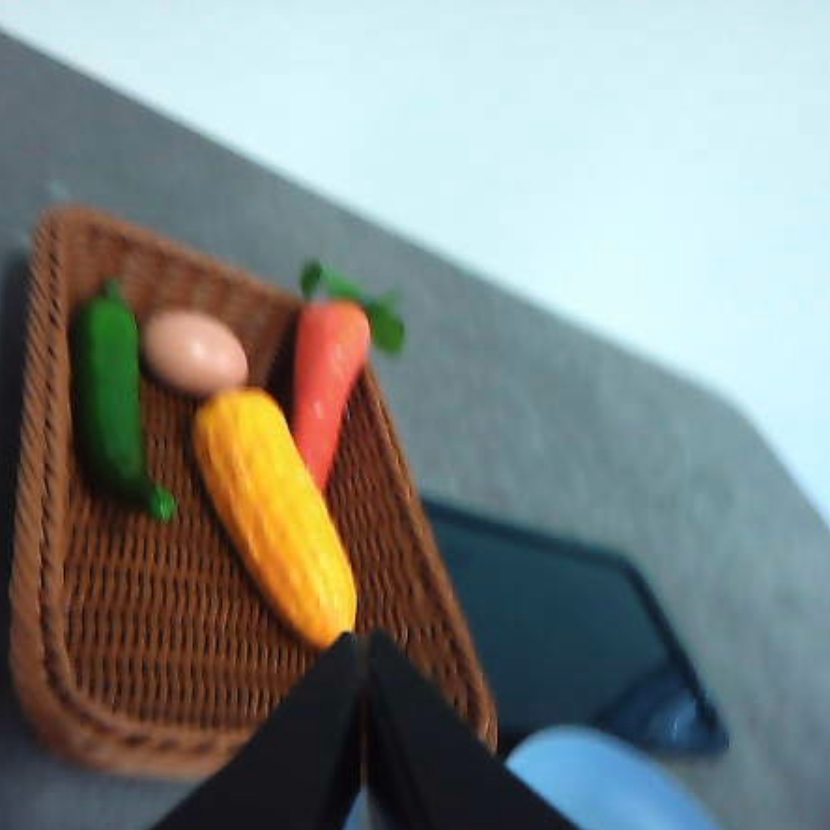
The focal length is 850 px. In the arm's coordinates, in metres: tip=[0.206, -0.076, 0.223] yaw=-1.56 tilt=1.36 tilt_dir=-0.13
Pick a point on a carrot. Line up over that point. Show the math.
Carrot: pixel (328, 374)
Where the gripper would land: below the image
Gap right in the image ≈ 0.056 m
Gap up in the image ≈ 0.315 m
Image right, in the arm's axes = (cos(yaw), sin(yaw)) = (cos(-1.56), sin(-1.56)) = (0.011, -1.000)
Image up, in the arm's axes = (-sin(yaw), cos(yaw)) = (1.000, 0.011)
Move = gap right × image right + gap up × image up = 0.056 × (0.011, -1.000) + 0.315 × (1.000, 0.011) = (0.316, -0.053) m
Target = tip + move = (0.206, -0.076) + (0.316, -0.053) = (0.522, -0.129) m
Distance to move = √(0.316² + (-0.053)²) = 0.320 m
Lined up before the move (within 0.02 m)? 0.320 ≥ 0.02, so no
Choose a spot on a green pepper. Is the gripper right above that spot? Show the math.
Green pepper: pixel (111, 397)
Where the gripper would land: below the image
Gap right in the image ≈ -0.039 m
Gap up in the image ≈ 0.248 m
Image right, in the arm's axes = (cos(yaw), sin(yaw)) = (cos(-1.56), sin(-1.56)) = (0.011, -1.000)
Image up, in the arm's axes = (-sin(yaw), cos(yaw)) = (1.000, 0.011)
Move = gap right × image right + gap up × image up = -0.039 × (0.011, -1.000) + 0.248 × (1.000, 0.011) = (0.248, 0.042) m
Target = tip + move = (0.206, -0.076) + (0.248, 0.042) = (0.454, -0.034) m
Distance to move = √(0.248² + 0.042²) = 0.252 m
Lined up (within 0.02 m)? 0.252 ≥ 0.02, so no
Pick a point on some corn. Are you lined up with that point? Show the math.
Corn: pixel (277, 511)
Where the gripper would land: below the image
Gap right in the image ≈ 0.045 m
Gap up in the image ≈ 0.212 m
Image right, in the arm's axes = (cos(yaw), sin(yaw)) = (cos(-1.56), sin(-1.56)) = (0.011, -1.000)
Image up, in the arm's axes = (-sin(yaw), cos(yaw)) = (1.000, 0.011)
Move = gap right × image right + gap up × image up = 0.045 × (0.011, -1.000) + 0.212 × (1.000, 0.011) = (0.212, -0.043) m
Target = tip + move = (0.206, -0.076) + (0.212, -0.043) = (0.418, -0.119) m
Distance to move = √(0.212² + (-0.043)²) = 0.216 m
Lined up (within 0.02 m)? 0.216 ≥ 0.02, so no
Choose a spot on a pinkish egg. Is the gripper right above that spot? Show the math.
Pinkish egg: pixel (195, 348)
Where the gripper would land: below the image
Gap right in the image ≈ -0.013 m
Gap up in the image ≈ 0.305 m
Image right, in the arm's axes = (cos(yaw), sin(yaw)) = (cos(-1.56), sin(-1.56)) = (0.011, -1.000)
Image up, in the arm's axes = (-sin(yaw), cos(yaw)) = (1.000, 0.011)
Move = gap right × image right + gap up × image up = -0.013 × (0.011, -1.000) + 0.305 × (1.000, 0.011) = (0.305, 0.016) m
Target = tip + move = (0.206, -0.076) + (0.305, 0.016) = (0.511, -0.060) m
Distance to move = √(0.305² + 0.016²) = 0.305 m
Lined up (within 0.02 m)? 0.305 ≥ 0.02, so no
